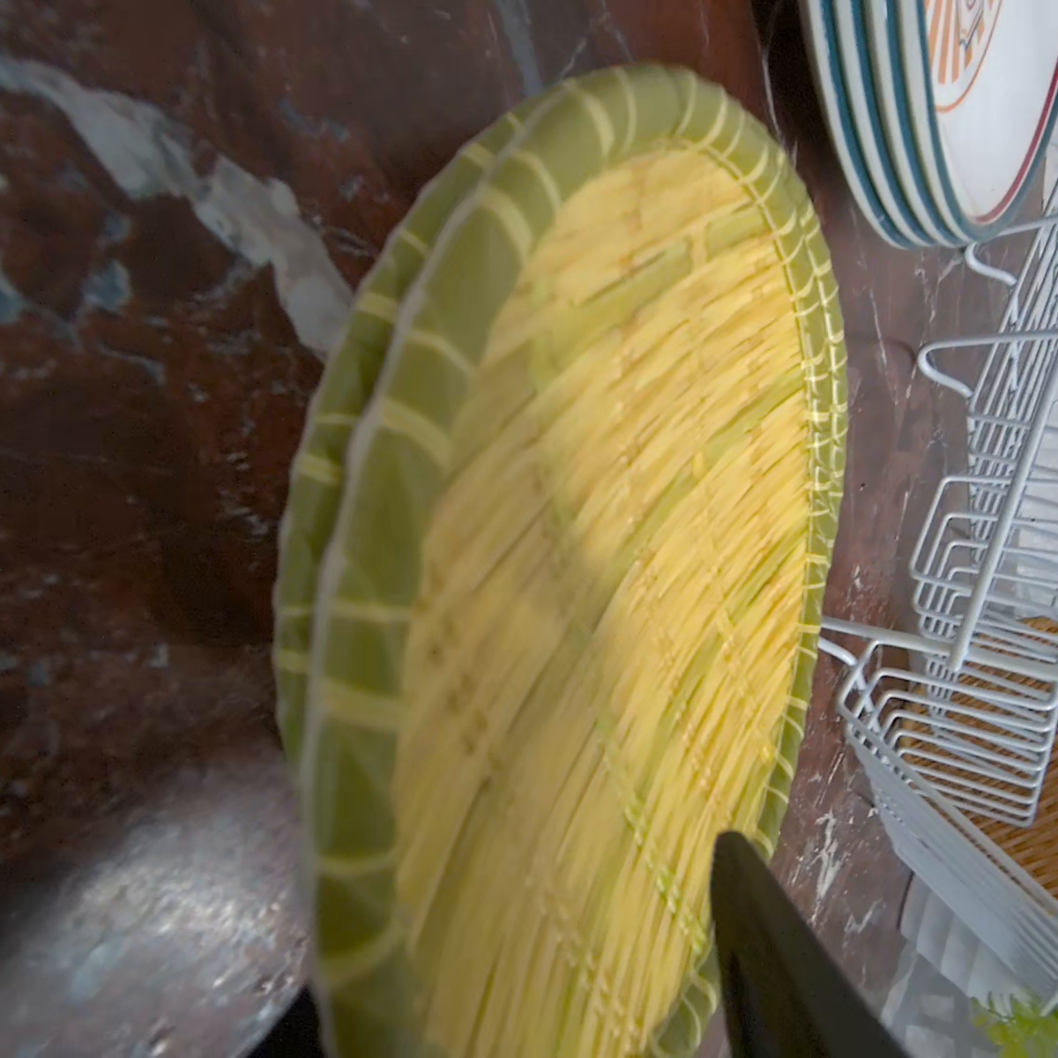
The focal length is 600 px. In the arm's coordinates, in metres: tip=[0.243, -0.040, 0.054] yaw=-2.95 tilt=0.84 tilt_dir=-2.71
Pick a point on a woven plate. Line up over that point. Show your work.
Woven plate: pixel (577, 553)
Spot straight below the gripper: (426, 744)
Error right in the image ~ 0.026 m
Error up in the image ~ 0.037 m
Image right, in the arm's axes = (cos(yaw), sin(yaw)) = (cos(-2.95), sin(-2.95)) = (-0.982, -0.190)
Image up, in the arm's axes = (-sin(yaw), cos(yaw)) = (0.190, -0.982)
Move = error right * image right + error up * image up = 0.026 * (-0.982, -0.190) + 0.037 * (0.190, -0.982) = (-0.019, -0.041) m
Goal = tip + move = (0.243, -0.040) + (-0.019, -0.041) = (0.224, -0.081) m
Distance to move = sqrt((-0.019)**2 + (-0.041)**2) = 0.045 m
Lined up before moving (within 0.02 m)? 0.045 >= 0.02, so no
